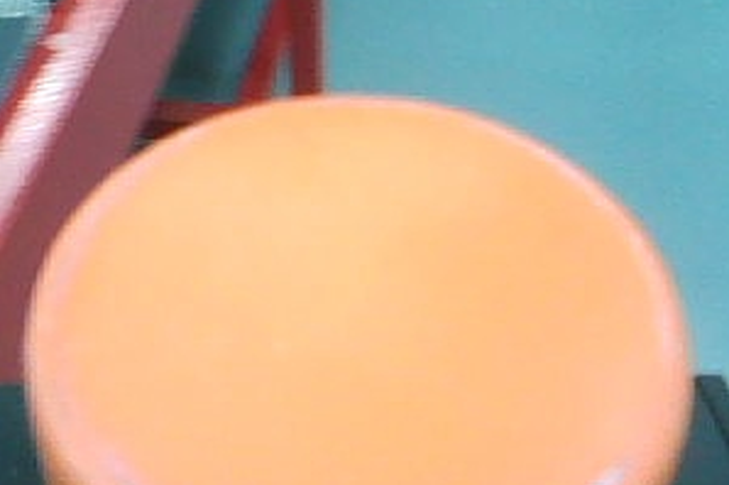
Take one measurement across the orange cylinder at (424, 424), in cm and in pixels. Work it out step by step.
Actual span ≈ 4.5 cm
Edge pixels: (33, 424), (686, 424)
Apparent span = 686 - 33 = 653 px
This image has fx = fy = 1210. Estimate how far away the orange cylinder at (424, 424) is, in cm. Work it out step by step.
Depth = focal length · actual span / apparent span = 1210 · 4.5 / 653 = 8.3 cm
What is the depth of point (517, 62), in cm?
180.6
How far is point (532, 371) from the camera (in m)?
0.086
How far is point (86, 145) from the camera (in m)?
0.655
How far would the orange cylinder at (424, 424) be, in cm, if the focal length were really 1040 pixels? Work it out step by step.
Depth = focal length · actual span / apparent span = 1040 · 4.5 / 653 = 7.2 cm
